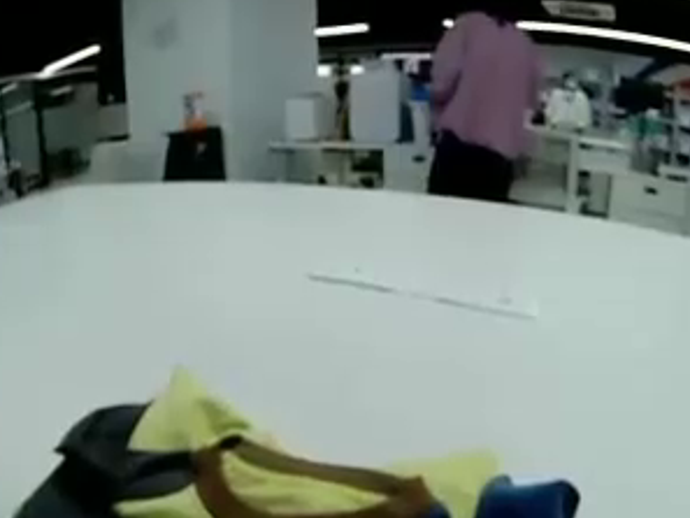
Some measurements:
Determine the additional camera distance of pixel 159,105 over pixel 542,135. No need to be exact.
About 35 inches.

Determine the additional camera distance of pixel 135,56 over pixel 15,368. No need to be exact.
About 105 inches.

Determine the additional camera distance of pixel 75,342 over pixel 386,451. No need to be exact.
About 6 inches.

Give an estimate of the distance between pixel 135,56 and pixel 75,342. No need to be exact.
I get 128 inches.

